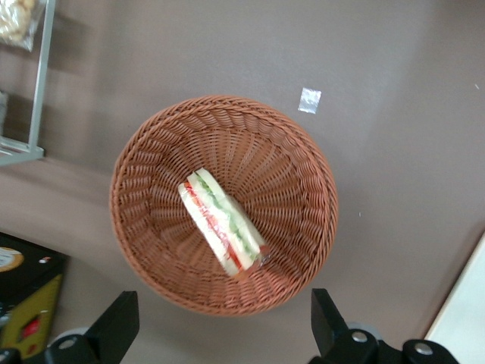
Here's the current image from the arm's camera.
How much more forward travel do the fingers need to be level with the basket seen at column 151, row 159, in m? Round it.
roughly 0.25 metres
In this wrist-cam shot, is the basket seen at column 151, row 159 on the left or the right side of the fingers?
left
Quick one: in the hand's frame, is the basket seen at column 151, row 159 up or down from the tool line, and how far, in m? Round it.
up: 0.05 metres
